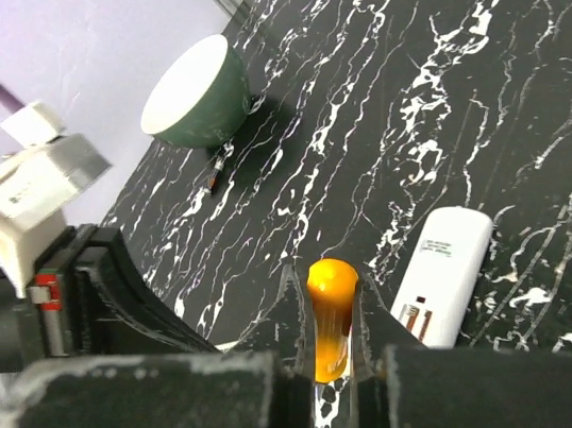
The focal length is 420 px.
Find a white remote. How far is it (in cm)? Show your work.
Position in the image: (438, 284)
Edge pixels: (409, 263), (473, 286)
Apparent size = √((473 − 409)² + (286 − 263)²) = 68 px
Physical size ≈ 4.3 cm
Distance = focal length × physical size ÷ apparent size = 420 × 4.3 ÷ 68 = 26.6 cm
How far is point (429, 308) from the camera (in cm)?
25.3
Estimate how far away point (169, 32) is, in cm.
71.5
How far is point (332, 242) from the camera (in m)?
0.351
